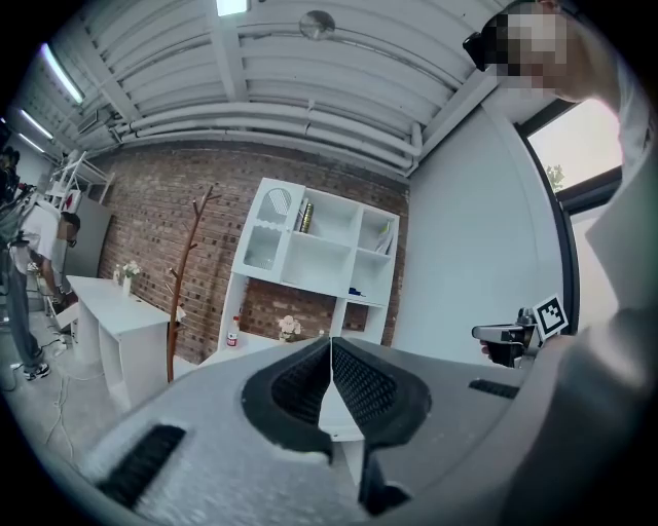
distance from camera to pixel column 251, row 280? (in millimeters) The camera is 1137 millimeters from pixel column 251, row 280.
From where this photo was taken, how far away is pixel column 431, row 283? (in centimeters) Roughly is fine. Depth: 103 centimeters.
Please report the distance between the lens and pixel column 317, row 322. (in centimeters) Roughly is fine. Pixel column 317, row 322 sits about 118 centimeters away.
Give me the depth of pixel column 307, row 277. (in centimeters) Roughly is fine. Somewhere near 114 centimeters.
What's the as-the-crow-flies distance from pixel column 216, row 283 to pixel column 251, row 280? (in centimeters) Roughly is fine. Approximately 31 centimeters.
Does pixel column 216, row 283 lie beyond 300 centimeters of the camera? nope
